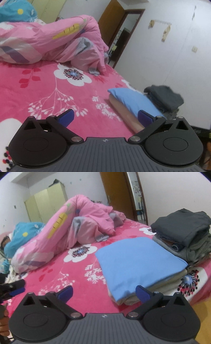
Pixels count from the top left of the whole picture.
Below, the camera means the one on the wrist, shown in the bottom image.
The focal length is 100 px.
Input: Which is further into the scene, the cream wardrobe at x=45, y=203 or the rumpled pink quilt at x=74, y=227?
Output: The cream wardrobe, by depth.
Input: is the point at x=165, y=273 further away than 20 inches from cam
(Y/N)
Output: N
Input: Say how far the rumpled pink quilt at x=74, y=227 is from the pink floral bedspread at x=55, y=272. A rough figure will do.
Output: Close to 14 inches.
Input: Depth to the point at x=137, y=260, please. A rough figure will do.
Output: 11 inches from the camera.
Input: what is distance of the pink floral bedspread at x=55, y=272 to the camera
A rough figure will do.
Output: About 20 inches from the camera.
Input: Along the viewing direction, how far away is the point at x=134, y=283? A rough figure will do.
Output: The point at x=134, y=283 sits about 8 inches away.
Input: 40 inches: is the point at x=133, y=233 farther than that from the camera? (Y/N)
Output: N
Input: Is the point at x=168, y=207 nearer the camera than the point at x=181, y=277, or is it the reverse?
Output: The point at x=181, y=277, it seems.
